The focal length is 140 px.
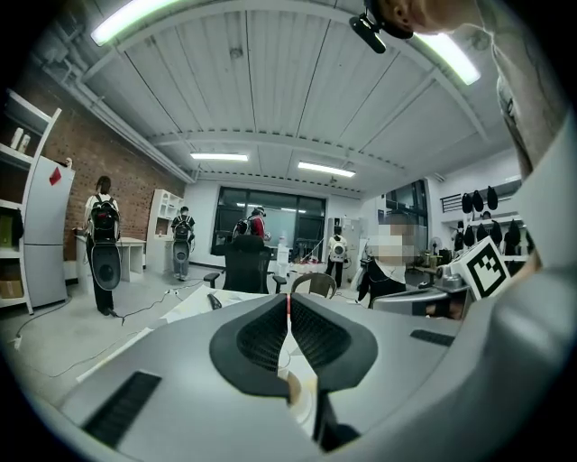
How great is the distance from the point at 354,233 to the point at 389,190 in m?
1.613

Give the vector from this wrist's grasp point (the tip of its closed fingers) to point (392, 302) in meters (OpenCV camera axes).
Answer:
(0.129, 0.044, 0.028)

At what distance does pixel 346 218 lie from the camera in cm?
382.5

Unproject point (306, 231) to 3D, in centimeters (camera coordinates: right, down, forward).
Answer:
(64.1, 10.8, 443.0)

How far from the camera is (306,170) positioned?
11.180 feet

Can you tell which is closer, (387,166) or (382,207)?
(387,166)

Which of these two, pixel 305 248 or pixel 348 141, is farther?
pixel 305 248

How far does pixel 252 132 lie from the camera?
7.014 feet

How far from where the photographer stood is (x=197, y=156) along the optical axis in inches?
87.86

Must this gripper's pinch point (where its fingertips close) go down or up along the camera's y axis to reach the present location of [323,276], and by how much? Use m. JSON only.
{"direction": "down", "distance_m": 0.550}

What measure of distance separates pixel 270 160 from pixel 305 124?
1.364m

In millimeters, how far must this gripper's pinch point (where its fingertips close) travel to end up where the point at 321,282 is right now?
1672

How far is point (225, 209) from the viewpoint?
4.117 meters

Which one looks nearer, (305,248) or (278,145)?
(278,145)

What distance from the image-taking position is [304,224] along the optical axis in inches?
175.02

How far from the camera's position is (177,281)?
2.165 metres

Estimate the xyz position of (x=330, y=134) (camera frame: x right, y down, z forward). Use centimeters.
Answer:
(75.3, -163.6, 206.1)

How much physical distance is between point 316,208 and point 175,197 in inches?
168.54

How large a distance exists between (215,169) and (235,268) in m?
3.494

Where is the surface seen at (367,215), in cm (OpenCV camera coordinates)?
(287.9, -46.7, 449.3)

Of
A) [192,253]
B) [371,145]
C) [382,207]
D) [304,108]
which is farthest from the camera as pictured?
[382,207]

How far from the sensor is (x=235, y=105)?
1.540 metres

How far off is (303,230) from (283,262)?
4.346 ft

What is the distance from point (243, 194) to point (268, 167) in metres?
1.332

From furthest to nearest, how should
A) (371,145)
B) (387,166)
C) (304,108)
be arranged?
1. (387,166)
2. (371,145)
3. (304,108)

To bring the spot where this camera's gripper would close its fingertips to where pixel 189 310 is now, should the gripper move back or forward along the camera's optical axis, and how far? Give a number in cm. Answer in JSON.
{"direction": "forward", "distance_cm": 31.5}

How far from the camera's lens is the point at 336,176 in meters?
3.546
